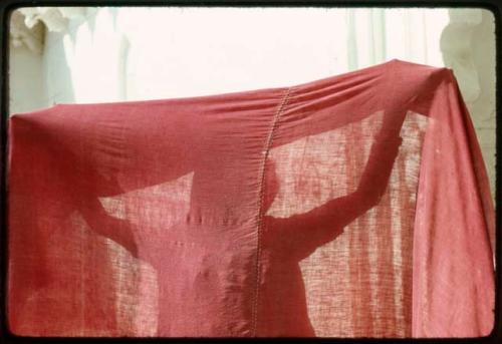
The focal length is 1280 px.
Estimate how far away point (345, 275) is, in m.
3.578
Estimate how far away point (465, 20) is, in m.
4.225
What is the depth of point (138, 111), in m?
3.714
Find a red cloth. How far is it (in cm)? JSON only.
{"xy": [256, 213], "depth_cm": 360.9}
